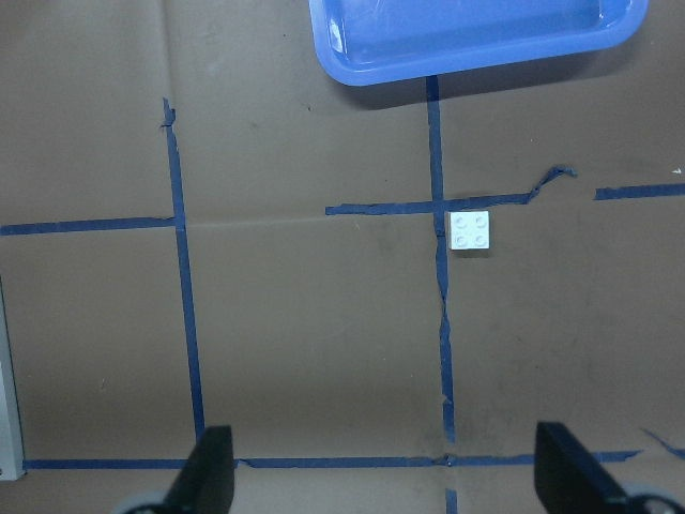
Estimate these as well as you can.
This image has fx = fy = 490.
1. Distance of the spot at column 370, row 51 from the lens? Roughly is fine.
43 centimetres
2. how far away is the spot at column 379, row 210 from the camera in this shot
Roughly is fine.
45 centimetres
3. How much distance separates the camera from the spot at column 319, row 493? Roughly is fine.
48 centimetres
4. What is the direct line distance between the spot at column 181, row 422 and the spot at column 319, row 493? Roughly is fine.
15 centimetres
5. Range to the spot at column 181, row 422? Roughly is fine.
49 centimetres
6. what depth is the spot at column 420, row 463 at
Roughly is fine.
47 centimetres
7. From the viewpoint of this shot, is the spot at column 87, row 54 under 19 centimetres away? Answer yes or no.
no
8. Could you estimate how far the spot at column 176, row 225 is from the camera? Roughly is fine.
47 centimetres
